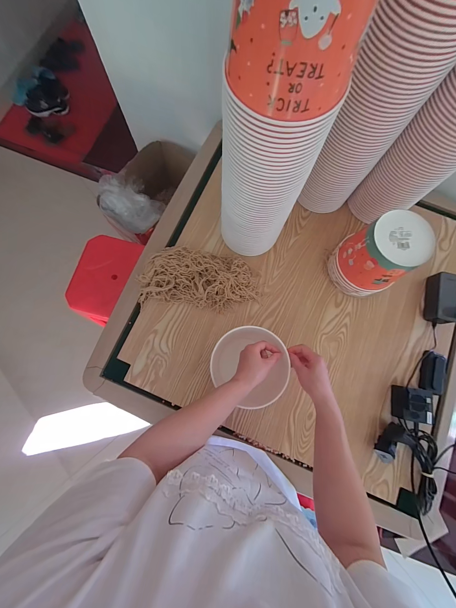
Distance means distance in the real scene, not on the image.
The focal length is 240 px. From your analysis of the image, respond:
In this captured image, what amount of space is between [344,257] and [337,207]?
19.1 cm

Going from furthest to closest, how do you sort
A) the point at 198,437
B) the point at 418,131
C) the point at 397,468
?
the point at 397,468 > the point at 418,131 > the point at 198,437

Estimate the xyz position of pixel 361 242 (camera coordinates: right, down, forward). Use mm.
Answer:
(300, -140, 543)

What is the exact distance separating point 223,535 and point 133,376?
1.429ft

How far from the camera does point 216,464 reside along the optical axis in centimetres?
34.7

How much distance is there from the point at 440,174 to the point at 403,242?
0.183 meters

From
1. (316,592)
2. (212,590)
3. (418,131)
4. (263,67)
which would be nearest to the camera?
(212,590)

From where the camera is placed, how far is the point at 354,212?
71.7 cm

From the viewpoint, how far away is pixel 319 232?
2.329ft

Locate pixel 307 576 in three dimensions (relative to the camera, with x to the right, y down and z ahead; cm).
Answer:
(7.6, 26.0, 23.0)

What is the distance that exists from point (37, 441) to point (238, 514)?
62.73 inches

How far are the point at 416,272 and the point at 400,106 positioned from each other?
426 mm

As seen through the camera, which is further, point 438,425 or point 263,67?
point 438,425

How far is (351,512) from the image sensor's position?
1.176 ft

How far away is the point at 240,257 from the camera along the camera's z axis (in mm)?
678

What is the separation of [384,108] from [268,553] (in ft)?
2.224

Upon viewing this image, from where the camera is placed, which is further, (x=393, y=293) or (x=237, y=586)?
(x=393, y=293)

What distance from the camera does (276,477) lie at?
1.678ft

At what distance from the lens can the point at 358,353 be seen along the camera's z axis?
0.643m

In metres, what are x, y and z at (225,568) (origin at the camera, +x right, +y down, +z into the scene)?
(-0.003, 0.234, 0.213)

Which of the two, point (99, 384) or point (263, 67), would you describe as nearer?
point (263, 67)

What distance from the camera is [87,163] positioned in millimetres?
1607

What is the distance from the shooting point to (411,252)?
1.682 ft
